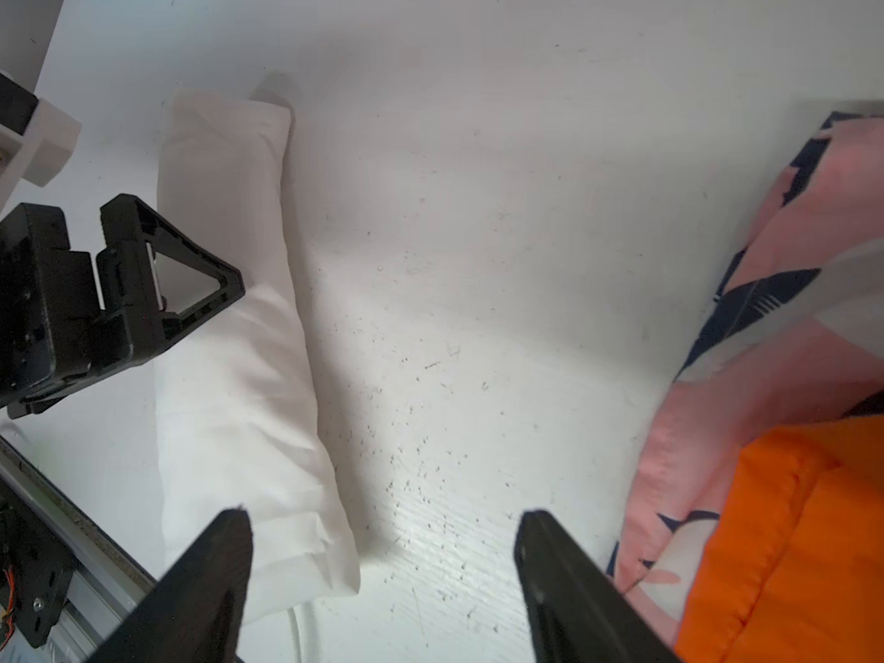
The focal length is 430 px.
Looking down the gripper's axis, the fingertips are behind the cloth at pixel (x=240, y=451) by 11.1 centimetres.
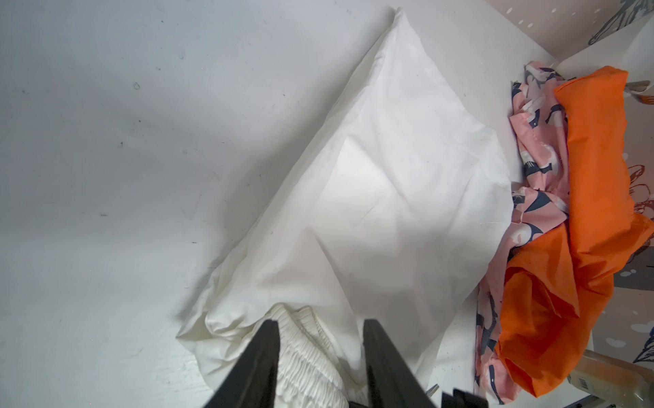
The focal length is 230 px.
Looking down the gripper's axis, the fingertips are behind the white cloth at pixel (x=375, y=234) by 16.5 centimetres.
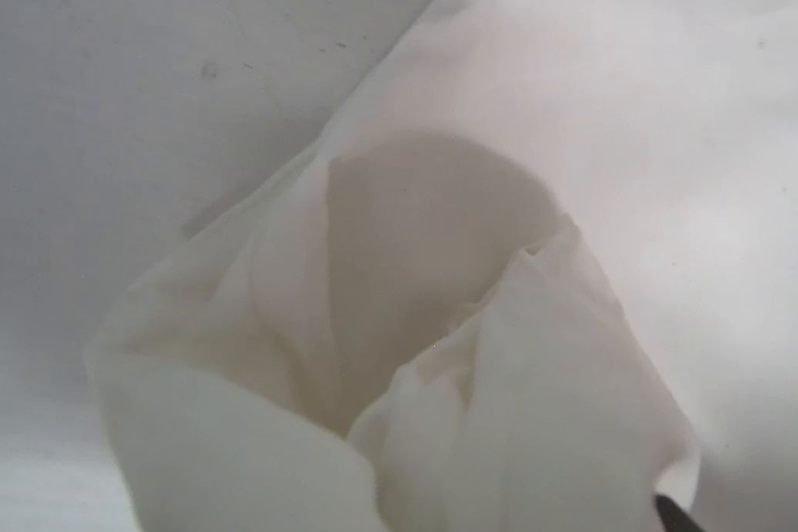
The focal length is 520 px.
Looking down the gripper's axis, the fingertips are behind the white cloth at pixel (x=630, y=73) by 7.0 centimetres.
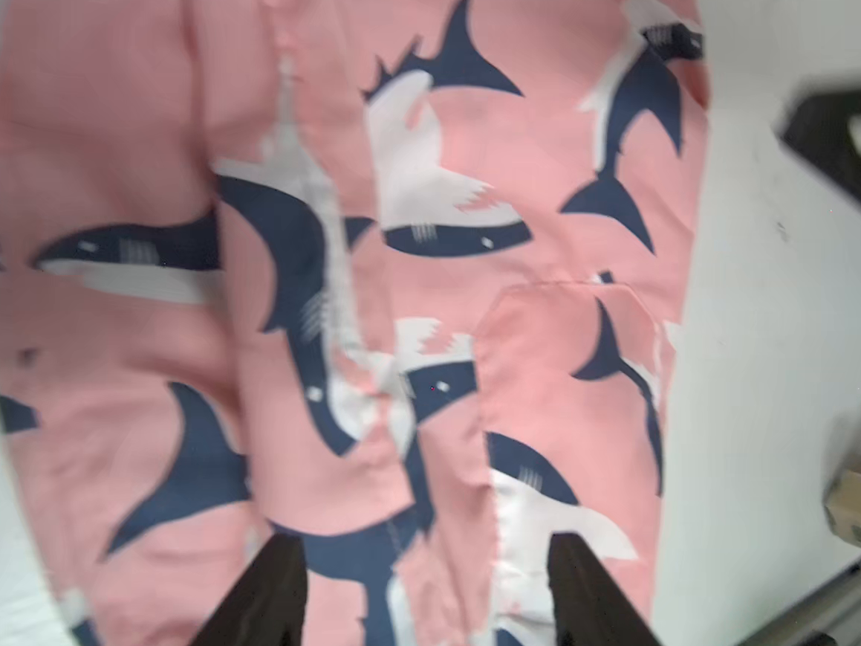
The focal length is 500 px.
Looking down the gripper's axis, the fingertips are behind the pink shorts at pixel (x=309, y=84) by 13.2 centimetres.
